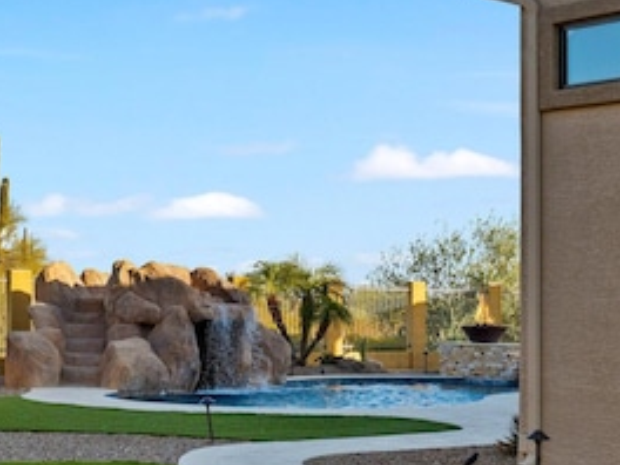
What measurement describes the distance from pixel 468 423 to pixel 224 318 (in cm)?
1040

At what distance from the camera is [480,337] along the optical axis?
3028 cm

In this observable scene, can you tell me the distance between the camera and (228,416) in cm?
1867

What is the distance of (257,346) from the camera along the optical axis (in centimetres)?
2798

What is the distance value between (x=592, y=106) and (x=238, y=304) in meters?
18.4

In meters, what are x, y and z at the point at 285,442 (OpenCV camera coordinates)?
(-0.29, 2.49, 14.96)

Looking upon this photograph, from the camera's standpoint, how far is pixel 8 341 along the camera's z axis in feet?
82.2

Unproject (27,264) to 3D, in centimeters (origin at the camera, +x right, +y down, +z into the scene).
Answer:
(-888, 99, 3937)

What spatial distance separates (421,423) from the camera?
17.9 metres

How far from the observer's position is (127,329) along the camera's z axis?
26477 mm

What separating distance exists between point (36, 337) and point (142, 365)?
2511 millimetres

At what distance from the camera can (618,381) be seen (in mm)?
11061

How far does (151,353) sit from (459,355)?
823 centimetres

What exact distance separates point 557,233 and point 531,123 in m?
1.03

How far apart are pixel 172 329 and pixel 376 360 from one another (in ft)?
27.3

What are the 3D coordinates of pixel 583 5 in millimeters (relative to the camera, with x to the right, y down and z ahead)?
(2379, -1973, 11465)

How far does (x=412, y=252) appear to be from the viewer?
38467mm

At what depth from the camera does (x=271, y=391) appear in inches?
1026
